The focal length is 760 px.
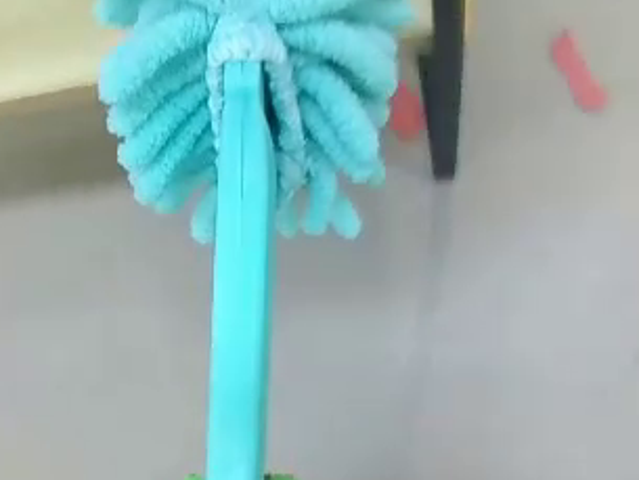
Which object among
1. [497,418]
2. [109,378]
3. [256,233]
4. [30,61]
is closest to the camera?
[256,233]

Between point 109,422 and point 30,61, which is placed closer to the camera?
point 30,61

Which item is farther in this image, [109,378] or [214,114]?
[109,378]

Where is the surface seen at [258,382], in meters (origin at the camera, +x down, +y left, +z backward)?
(0.023, 0.009, -0.119)

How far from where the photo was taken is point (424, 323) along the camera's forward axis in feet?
1.29

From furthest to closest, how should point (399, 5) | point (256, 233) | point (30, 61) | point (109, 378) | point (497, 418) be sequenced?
point (109, 378), point (497, 418), point (30, 61), point (399, 5), point (256, 233)

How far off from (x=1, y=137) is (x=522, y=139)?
1.038 ft

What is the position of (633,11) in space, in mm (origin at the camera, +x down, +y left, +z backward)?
(-135, -190, -411)

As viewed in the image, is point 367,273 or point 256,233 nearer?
point 256,233

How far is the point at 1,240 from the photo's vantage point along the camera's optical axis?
43.5 cm

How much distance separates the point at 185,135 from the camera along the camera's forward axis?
139mm

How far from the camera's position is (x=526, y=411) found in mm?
379

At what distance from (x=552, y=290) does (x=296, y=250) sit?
0.457ft

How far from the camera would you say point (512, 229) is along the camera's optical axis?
39.8cm

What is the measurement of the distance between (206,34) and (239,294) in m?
0.05

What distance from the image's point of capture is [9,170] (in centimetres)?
44.4

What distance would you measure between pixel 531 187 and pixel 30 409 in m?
0.31

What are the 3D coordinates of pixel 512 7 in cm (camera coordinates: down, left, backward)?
(-13.5, -11.6, -42.1)

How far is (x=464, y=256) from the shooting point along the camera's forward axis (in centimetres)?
39.8

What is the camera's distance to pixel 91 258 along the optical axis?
0.42 meters

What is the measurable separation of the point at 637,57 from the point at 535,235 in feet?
0.41

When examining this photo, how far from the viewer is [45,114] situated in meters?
0.45

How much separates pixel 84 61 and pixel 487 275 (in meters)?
0.23
